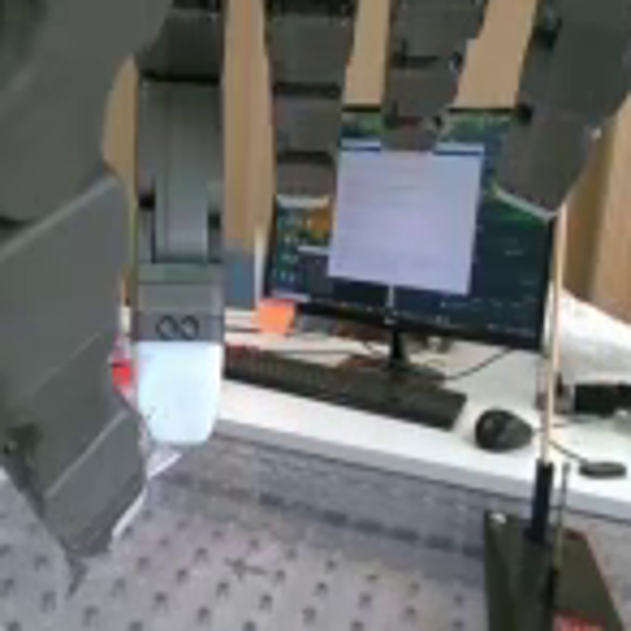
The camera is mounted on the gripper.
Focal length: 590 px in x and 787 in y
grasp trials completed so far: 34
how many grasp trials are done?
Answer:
34 trials
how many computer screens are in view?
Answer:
One
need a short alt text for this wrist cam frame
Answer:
Robot hand in front of a computer desk
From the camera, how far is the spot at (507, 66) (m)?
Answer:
2.8
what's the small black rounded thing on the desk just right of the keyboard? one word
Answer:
Mouse
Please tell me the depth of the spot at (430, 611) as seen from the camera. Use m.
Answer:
0.3
